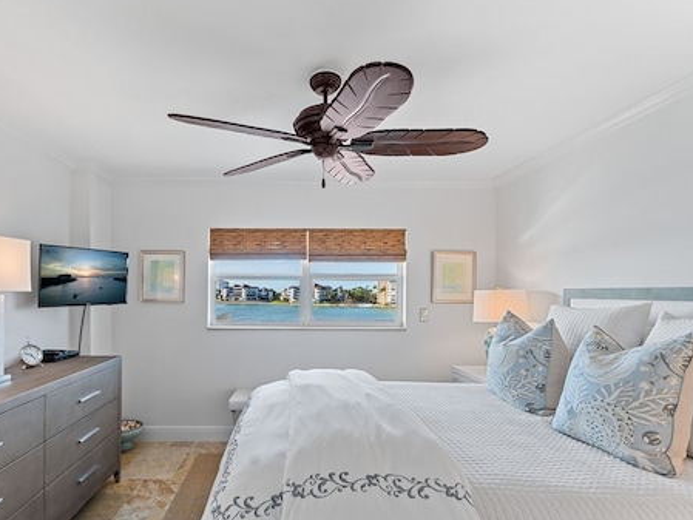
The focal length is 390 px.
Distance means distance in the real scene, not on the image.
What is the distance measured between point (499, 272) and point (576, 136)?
4.44ft

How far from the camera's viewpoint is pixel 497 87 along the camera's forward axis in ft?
7.12

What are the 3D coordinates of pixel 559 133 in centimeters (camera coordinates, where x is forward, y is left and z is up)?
(285, -134, 80)

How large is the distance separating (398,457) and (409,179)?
2.90 meters

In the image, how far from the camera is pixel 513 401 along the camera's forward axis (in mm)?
2200

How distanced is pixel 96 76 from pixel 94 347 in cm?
227

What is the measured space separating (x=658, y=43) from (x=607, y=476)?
5.67 ft

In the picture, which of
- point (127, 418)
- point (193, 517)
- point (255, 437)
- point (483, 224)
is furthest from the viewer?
point (483, 224)

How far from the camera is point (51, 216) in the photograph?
276 centimetres

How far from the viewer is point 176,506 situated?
2.32 meters

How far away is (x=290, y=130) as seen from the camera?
252cm

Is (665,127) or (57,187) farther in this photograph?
(57,187)

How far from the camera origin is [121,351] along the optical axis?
334 centimetres

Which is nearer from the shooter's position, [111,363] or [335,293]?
[111,363]

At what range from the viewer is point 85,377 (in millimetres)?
2157

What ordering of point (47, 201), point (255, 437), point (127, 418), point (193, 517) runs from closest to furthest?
point (255, 437)
point (193, 517)
point (47, 201)
point (127, 418)

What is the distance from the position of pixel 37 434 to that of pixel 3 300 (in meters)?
0.85

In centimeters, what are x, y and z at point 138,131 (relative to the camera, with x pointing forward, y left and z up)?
(245, 138, 83)

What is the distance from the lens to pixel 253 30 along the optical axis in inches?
61.3

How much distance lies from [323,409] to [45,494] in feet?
5.11

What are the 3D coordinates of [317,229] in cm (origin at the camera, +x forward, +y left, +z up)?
(373, 31, 28)

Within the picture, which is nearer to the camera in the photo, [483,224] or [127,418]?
[127,418]

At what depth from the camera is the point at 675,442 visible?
1.50m
